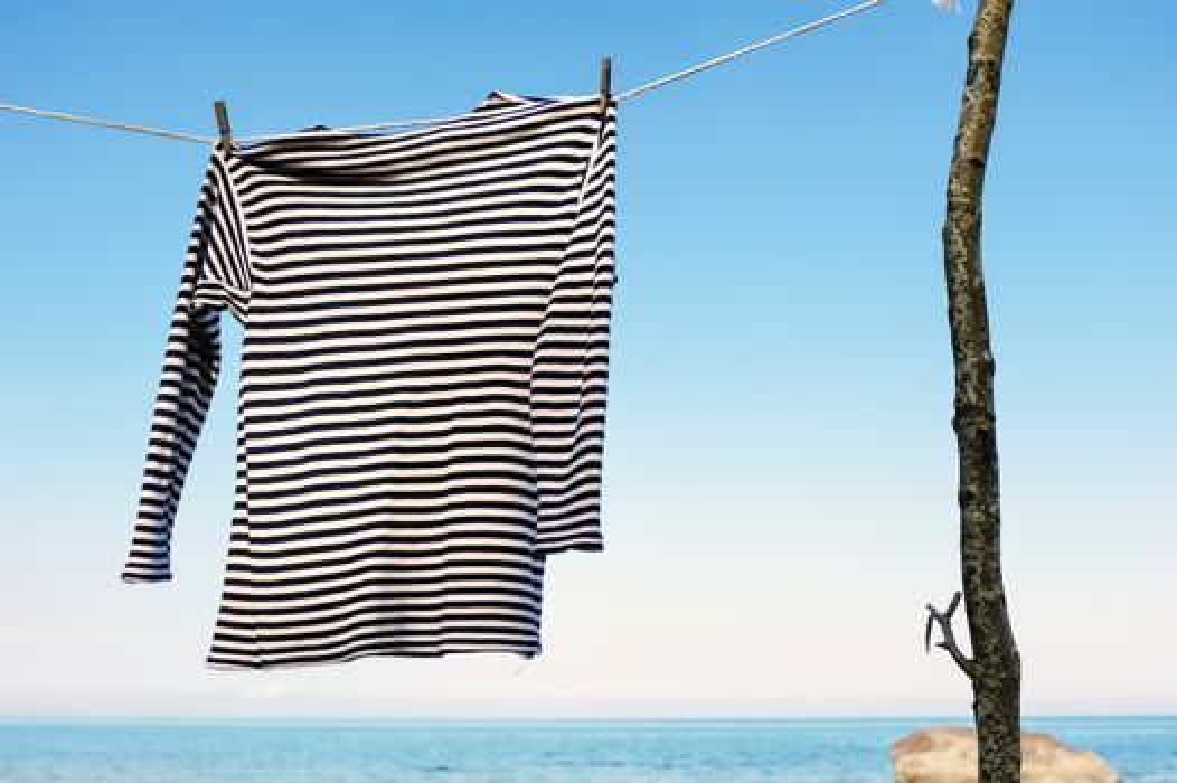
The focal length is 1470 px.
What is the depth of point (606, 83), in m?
3.866
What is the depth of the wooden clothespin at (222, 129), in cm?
405.9
